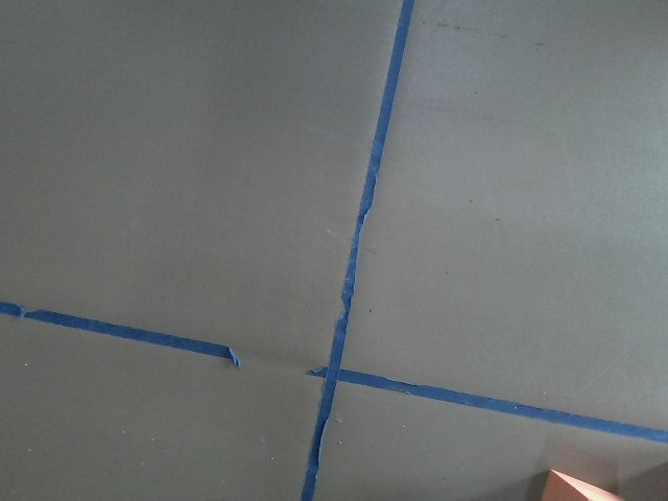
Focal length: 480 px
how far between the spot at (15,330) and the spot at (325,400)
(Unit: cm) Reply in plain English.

The spot at (15,330) and the spot at (325,400) sit about 26.8 cm from each other.

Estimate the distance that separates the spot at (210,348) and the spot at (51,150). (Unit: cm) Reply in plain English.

Measured point to point, the spot at (210,348) and the spot at (51,150) are 22.4 cm apart.

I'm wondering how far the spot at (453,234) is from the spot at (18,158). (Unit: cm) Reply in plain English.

The straight-line distance between the spot at (18,158) and the spot at (453,234) is 38.7 cm.

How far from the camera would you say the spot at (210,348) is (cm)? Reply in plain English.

The distance between the lens and the spot at (210,348) is 40.6 cm.

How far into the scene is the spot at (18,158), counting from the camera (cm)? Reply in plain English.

From the lens, the spot at (18,158) is about 42.3 cm away.

